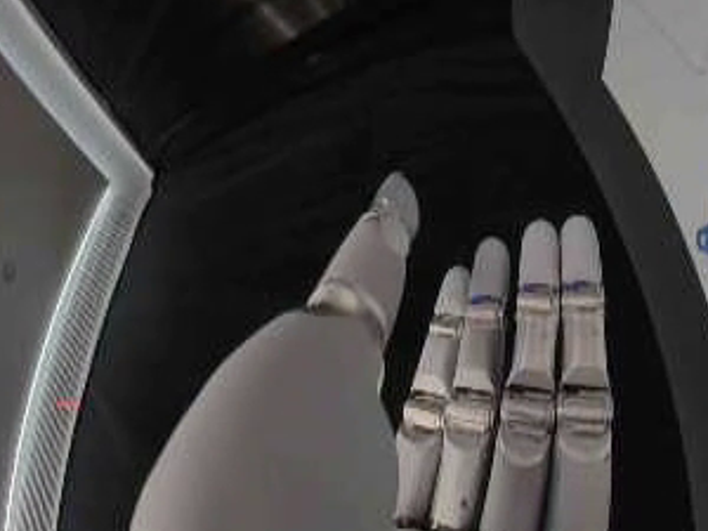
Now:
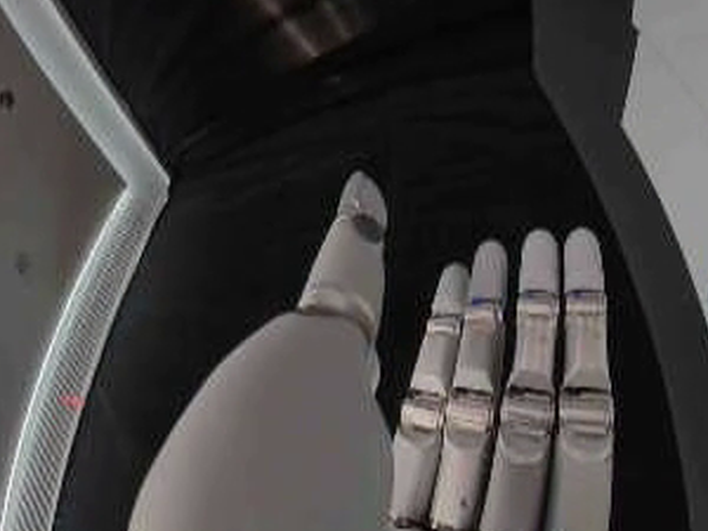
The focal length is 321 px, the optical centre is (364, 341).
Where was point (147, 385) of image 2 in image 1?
[140, 382]
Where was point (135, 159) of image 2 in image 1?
[117, 156]
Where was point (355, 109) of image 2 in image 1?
[335, 87]
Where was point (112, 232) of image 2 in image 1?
[97, 232]
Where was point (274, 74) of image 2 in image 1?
[252, 58]
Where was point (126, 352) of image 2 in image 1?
[117, 351]
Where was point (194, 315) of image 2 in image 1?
[183, 306]
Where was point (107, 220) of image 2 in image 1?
[91, 221]
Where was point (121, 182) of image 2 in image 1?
[103, 181]
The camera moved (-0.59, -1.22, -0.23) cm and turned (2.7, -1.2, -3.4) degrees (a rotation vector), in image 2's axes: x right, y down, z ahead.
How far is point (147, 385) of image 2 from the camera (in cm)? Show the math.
Same point in image 1: (140, 382)
Lens distortion: too large to triangulate
Estimated depth ≈ 103.1 cm
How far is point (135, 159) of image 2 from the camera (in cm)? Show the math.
Same point in image 1: (117, 156)
Lens distortion: too large to triangulate
Estimated depth ≈ 128.8 cm
